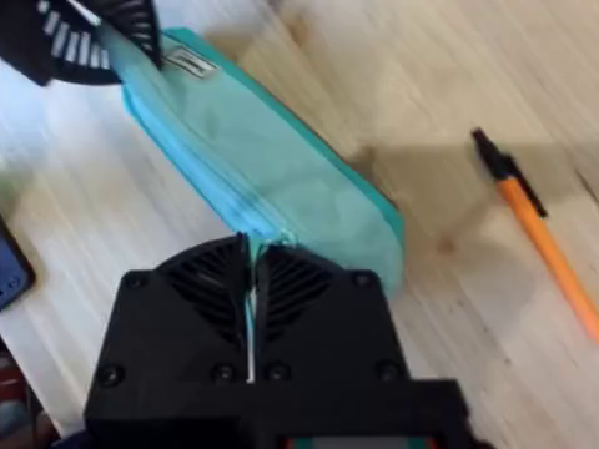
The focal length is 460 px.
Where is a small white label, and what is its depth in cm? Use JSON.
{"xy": [181, 56], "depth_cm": 27.9}
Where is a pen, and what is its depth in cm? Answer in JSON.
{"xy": [517, 192], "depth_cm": 27.4}
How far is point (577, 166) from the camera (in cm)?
27.1
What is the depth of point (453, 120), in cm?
28.7
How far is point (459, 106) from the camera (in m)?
0.285
